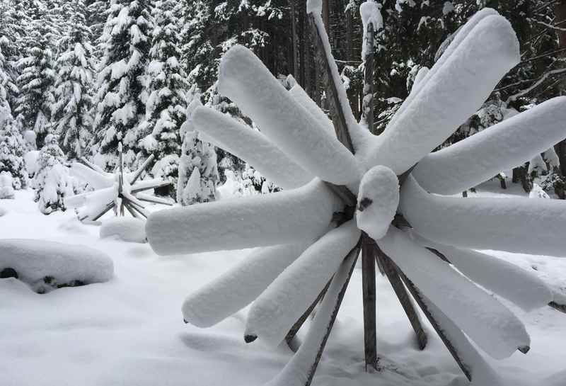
Input: Can you estimate how wide the snow-covered log at (245, 221) actually is, in meters? Roughly is fine.
Output: roughly 0.3 m
Input: What's the straight distance from the snow-covered log at (245, 221) over to the wooden beam at (368, 300), in meters? Roughly is fine.
Output: roughly 1.0 m
Input: Determine whether the wooden beam at (368, 300) is narrower than 0.2 m.
Output: yes
